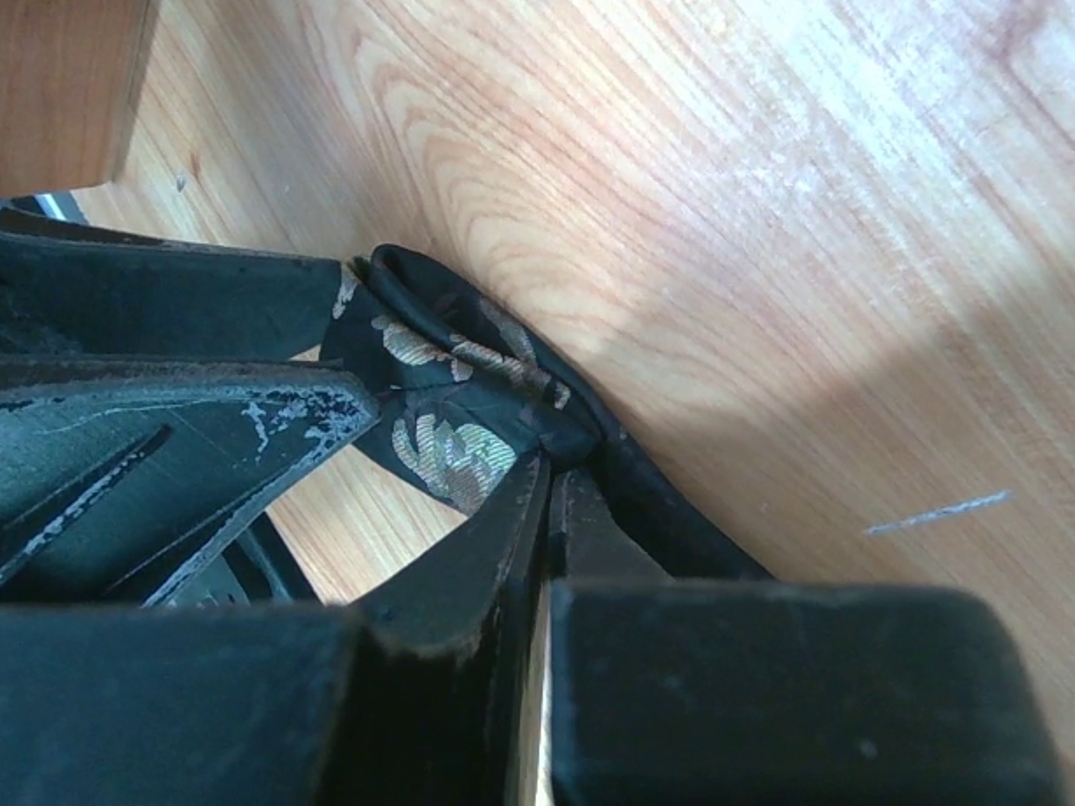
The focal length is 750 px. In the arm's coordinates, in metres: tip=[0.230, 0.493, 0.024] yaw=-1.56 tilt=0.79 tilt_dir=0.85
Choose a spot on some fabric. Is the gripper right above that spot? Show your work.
Fabric: at (485, 398)
Going straight down, the gripper lands at: (580, 455)
Offset right in the picture ≈ -0.009 m
Offset up in the picture ≈ 0.017 m
Picture right, in the arm's axes = (cos(yaw), sin(yaw)) = (cos(-1.56), sin(-1.56)) = (0.011, -1.000)
Picture up, in the arm's axes = (-sin(yaw), cos(yaw)) = (1.000, 0.011)
Move = offset right × picture right + offset up × picture up = -0.009 × (0.011, -1.000) + 0.017 × (1.000, 0.011) = (0.017, 0.009) m
New position = tip + move = (0.230, 0.493) + (0.017, 0.009) = (0.247, 0.502) m
Distance to move = √(0.017² + 0.009²) = 0.019 m
Lined up (within 0.02 m)? 0.019 < 0.02, so yes
